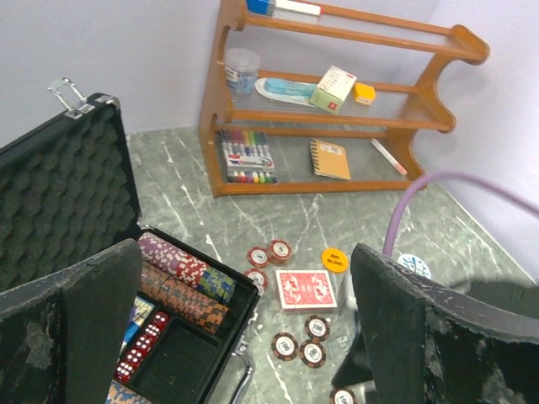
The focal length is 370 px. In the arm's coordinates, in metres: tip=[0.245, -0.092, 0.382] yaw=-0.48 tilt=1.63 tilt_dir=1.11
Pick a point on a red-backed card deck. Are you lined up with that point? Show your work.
Red-backed card deck: at (306, 290)
Going straight down, the gripper lands: below the picture
Gap right in the picture ≈ 0.177 m
Gap up in the picture ≈ 0.197 m
Picture right, in the arm's axes = (cos(yaw), sin(yaw)) = (cos(-0.48), sin(-0.48)) = (0.887, -0.462)
Picture up, in the arm's axes = (-sin(yaw), cos(yaw)) = (0.462, 0.887)
Move = gap right × picture right + gap up × picture up = 0.177 × (0.887, -0.462) + 0.197 × (0.462, 0.887) = (0.248, 0.093) m
Target = tip + move = (0.245, -0.092) + (0.248, 0.093) = (0.493, 0.001) m
Length of the move = √(0.248² + 0.093²) = 0.265 m
Lined up (within 0.02 m)? 0.265 ≥ 0.02, so no
